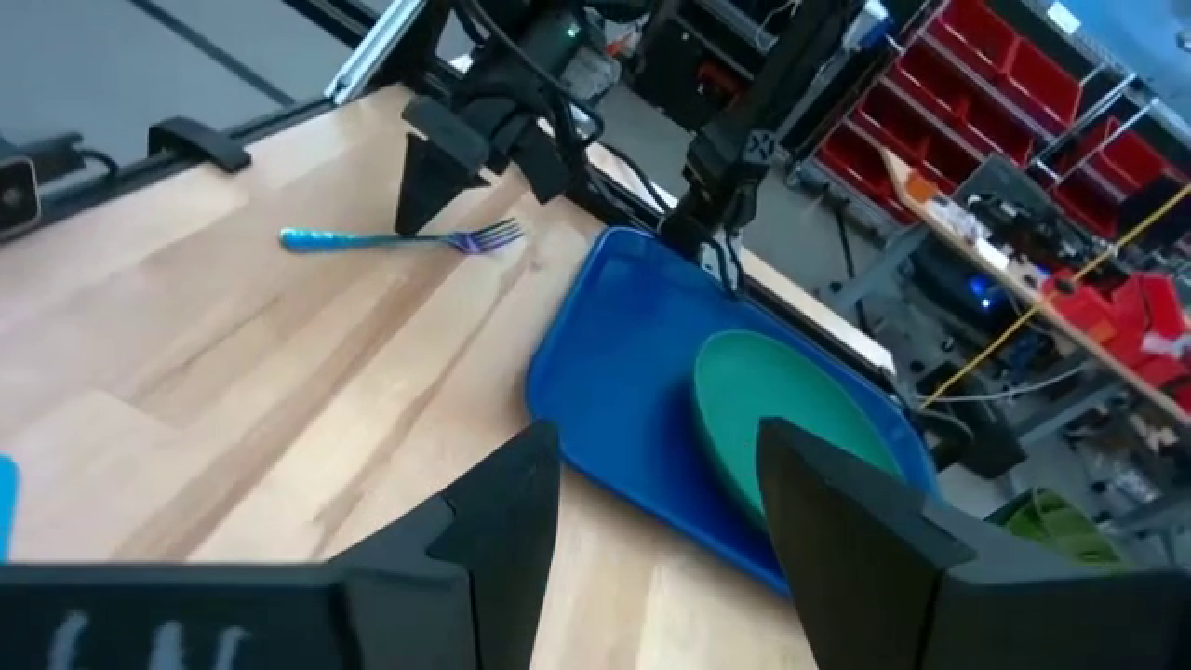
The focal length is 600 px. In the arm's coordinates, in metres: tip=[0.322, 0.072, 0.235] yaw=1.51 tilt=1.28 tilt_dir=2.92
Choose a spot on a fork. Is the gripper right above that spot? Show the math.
Fork: pixel (304, 241)
Going straight down, the gripper lands: below the picture
Offset right in the picture ≈ -0.128 m
Offset up in the picture ≈ 0.288 m
Picture right, in the arm's axes = (cos(yaw), sin(yaw)) = (cos(1.51), sin(1.51)) = (0.061, 0.998)
Picture up, in the arm's axes = (-sin(yaw), cos(yaw)) = (-0.998, 0.061)
Move = offset right · picture right + offset up · picture up = -0.128 · (0.061, 0.998) + 0.288 · (-0.998, 0.061) = (-0.295, -0.110) m
Target = tip + move = (0.322, 0.072) + (-0.295, -0.110) = (0.027, -0.038) m
Length of the move = √((-0.295)² + (-0.110)²) = 0.315 m
Lined up (within 0.02 m)? 0.315 ≥ 0.02, so no
